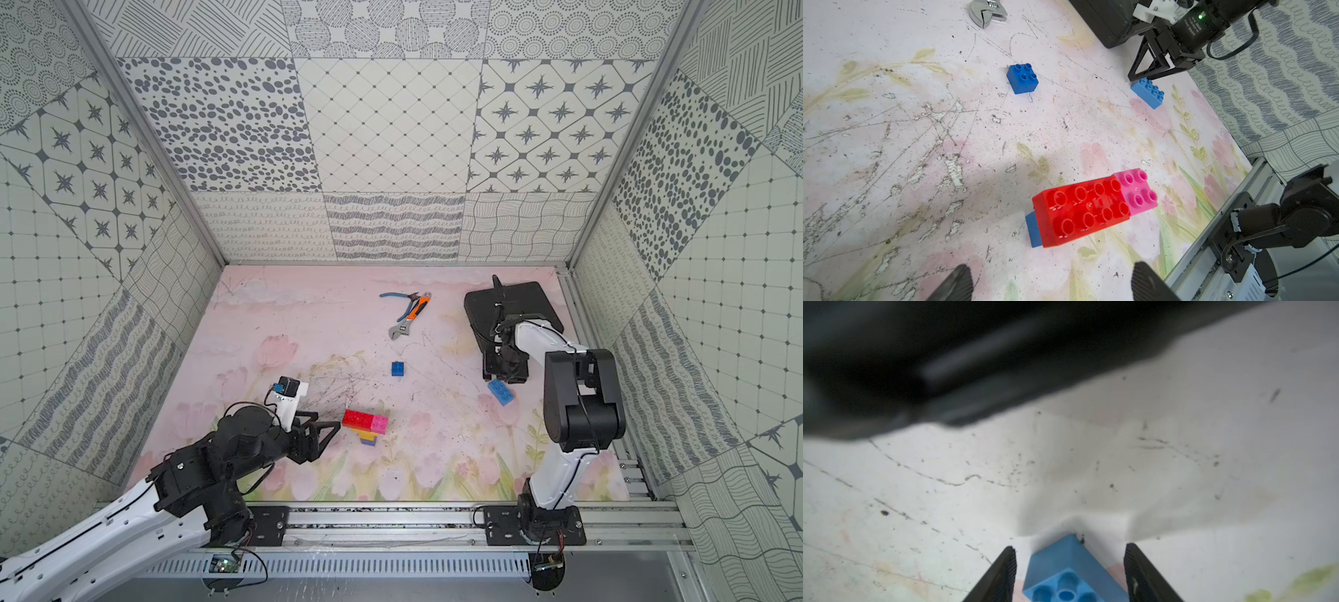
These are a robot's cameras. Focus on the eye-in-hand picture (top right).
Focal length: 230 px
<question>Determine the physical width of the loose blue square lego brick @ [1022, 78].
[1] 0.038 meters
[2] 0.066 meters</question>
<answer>1</answer>
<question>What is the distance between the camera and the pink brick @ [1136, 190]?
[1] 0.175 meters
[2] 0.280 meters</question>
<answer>1</answer>
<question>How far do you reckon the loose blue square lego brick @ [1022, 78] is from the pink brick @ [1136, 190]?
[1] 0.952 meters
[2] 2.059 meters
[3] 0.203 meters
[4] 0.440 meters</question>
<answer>3</answer>
